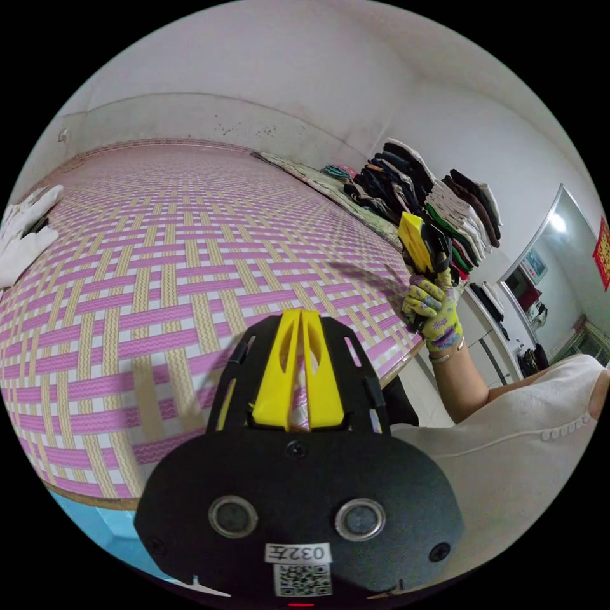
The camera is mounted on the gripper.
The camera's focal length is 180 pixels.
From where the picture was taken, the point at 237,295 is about 17 centimeters away.
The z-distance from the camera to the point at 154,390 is 9 centimeters.
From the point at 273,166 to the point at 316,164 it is 82 centimeters.
